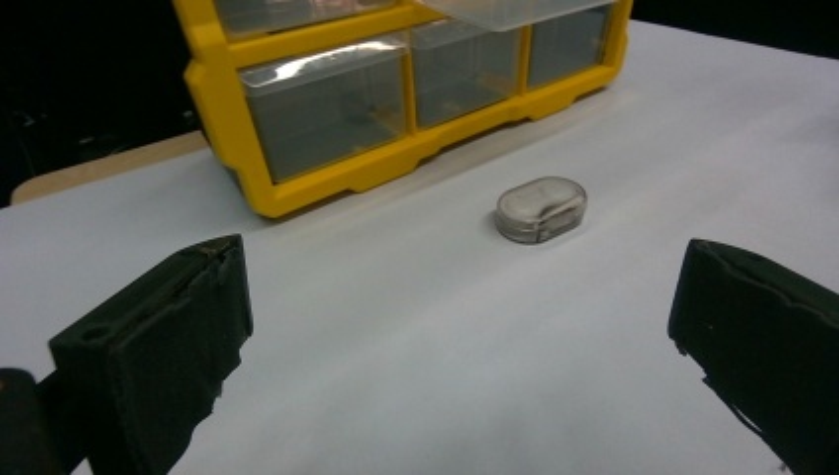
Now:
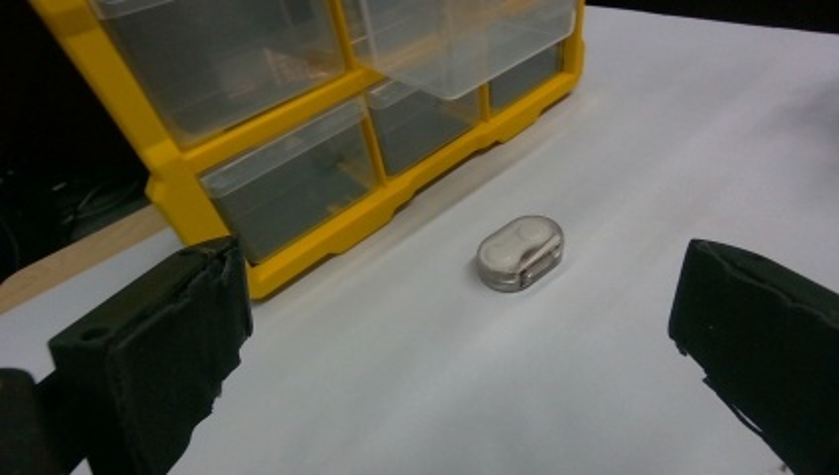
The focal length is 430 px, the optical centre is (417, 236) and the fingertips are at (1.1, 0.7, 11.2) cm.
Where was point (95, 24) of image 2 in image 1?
out of view
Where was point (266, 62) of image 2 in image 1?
out of view
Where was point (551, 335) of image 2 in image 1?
[562, 285]
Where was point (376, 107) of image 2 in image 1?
[419, 47]
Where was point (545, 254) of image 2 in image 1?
[566, 210]
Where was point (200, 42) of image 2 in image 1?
out of view
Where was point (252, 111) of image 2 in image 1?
[299, 21]
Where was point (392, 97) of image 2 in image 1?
[436, 41]
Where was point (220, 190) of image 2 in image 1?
[256, 90]
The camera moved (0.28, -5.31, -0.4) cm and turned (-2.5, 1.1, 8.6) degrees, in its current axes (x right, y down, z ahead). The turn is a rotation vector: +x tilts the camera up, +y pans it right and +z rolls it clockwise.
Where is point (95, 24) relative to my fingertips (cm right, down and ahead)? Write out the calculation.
In image 1: out of view, so can't triangulate
Depth by eye ~ 18.9 cm
Right of the camera ~ -14.3 cm
Down from the camera ~ -9.4 cm
From the fingertips = (right, down, depth) - fingertips = (-14.3, -9.4, 18.9) - (1.1, 0.7, 11.2) = (-15.4, -10.1, 7.7) cm
Between the fingers? no
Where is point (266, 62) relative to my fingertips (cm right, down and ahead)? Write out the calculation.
In image 1: out of view, so can't triangulate
Depth by eye ~ 24.7 cm
Right of the camera ~ -8.8 cm
Down from the camera ~ -10.1 cm
From the fingertips = (right, down, depth) - fingertips = (-8.8, -10.1, 24.7) - (1.1, 0.7, 11.2) = (-9.9, -10.8, 13.5) cm
Between the fingers? no
